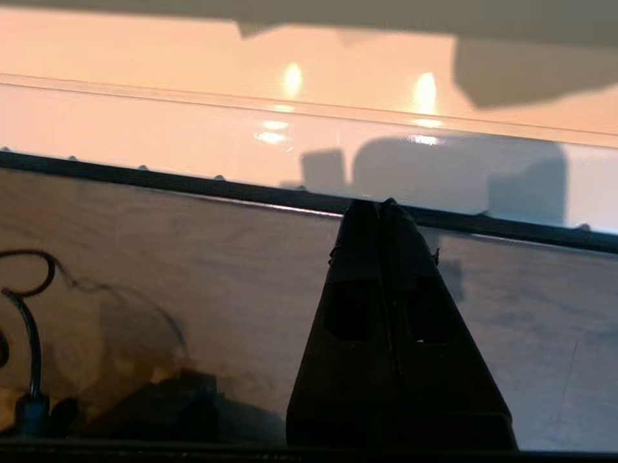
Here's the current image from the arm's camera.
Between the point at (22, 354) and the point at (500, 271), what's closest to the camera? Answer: point at (500, 271)
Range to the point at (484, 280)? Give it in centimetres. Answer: 49.1
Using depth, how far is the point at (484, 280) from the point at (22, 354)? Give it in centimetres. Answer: 69.3
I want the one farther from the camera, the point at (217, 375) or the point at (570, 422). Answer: point at (217, 375)
